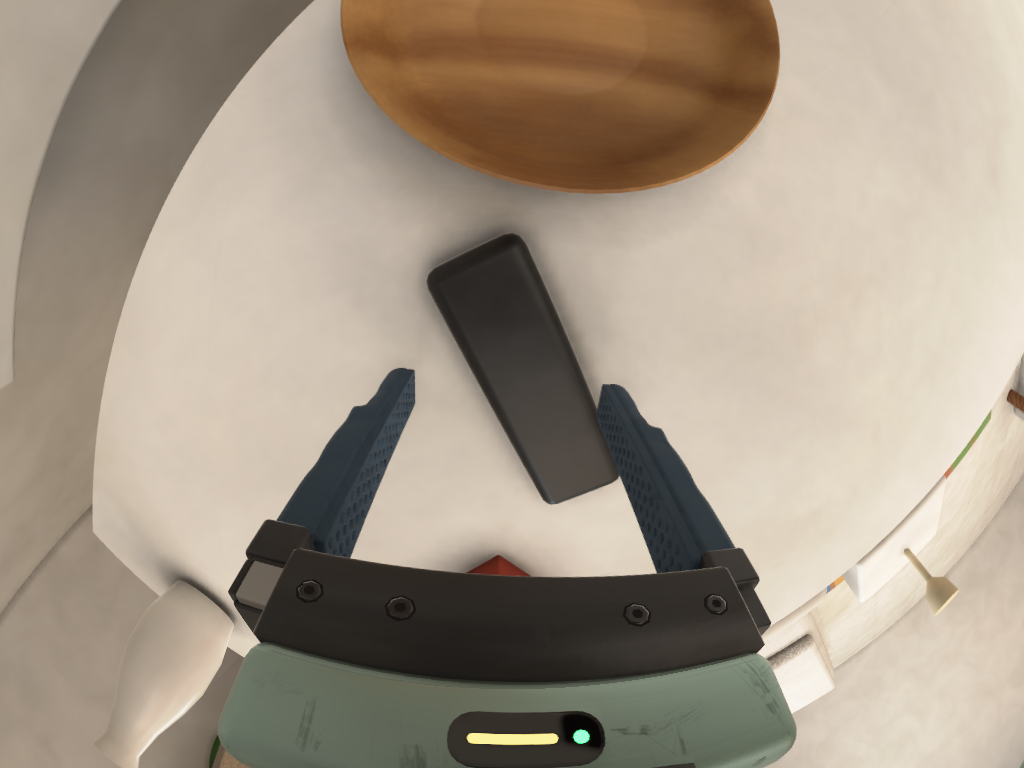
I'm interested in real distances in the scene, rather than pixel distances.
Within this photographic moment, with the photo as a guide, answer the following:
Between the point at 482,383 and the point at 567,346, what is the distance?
0.145 feet

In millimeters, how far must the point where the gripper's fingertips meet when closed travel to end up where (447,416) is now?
56

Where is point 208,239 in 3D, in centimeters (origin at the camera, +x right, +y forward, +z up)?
(-17.4, 16.4, 8.3)

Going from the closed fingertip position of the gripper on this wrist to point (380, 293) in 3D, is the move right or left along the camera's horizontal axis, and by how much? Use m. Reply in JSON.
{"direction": "left", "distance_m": 0.064}

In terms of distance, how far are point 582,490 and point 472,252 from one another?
0.14m

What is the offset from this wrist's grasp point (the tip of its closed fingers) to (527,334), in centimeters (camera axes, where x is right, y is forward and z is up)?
(0.9, 0.7, 2.7)

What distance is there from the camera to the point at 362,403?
0.679 ft

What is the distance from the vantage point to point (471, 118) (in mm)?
136

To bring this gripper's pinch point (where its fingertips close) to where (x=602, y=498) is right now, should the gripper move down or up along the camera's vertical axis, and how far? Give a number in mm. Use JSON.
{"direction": "down", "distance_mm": 69}

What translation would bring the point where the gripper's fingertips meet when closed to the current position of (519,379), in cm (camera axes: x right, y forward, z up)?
(0.5, 1.6, 0.6)

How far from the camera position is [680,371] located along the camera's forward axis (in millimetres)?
201

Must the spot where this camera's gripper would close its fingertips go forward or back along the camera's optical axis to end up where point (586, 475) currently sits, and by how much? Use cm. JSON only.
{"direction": "forward", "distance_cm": 4.1}

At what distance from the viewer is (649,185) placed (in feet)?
0.40

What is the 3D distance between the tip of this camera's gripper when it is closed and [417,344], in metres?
0.06

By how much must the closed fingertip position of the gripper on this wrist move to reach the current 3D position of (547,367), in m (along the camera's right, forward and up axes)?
(0.019, 0.014, 0.012)

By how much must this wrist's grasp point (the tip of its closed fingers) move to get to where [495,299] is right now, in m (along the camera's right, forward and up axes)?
(-0.005, 0.001, 0.042)

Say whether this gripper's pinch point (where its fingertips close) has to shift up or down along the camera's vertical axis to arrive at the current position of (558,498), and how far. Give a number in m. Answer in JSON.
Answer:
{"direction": "down", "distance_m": 0.061}

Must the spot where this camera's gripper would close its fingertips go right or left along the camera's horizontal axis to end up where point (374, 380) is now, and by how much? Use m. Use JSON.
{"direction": "left", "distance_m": 0.073}

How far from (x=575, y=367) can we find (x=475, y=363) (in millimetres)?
48

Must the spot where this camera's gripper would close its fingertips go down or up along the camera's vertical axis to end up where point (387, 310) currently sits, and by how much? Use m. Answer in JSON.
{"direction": "up", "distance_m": 0.041}
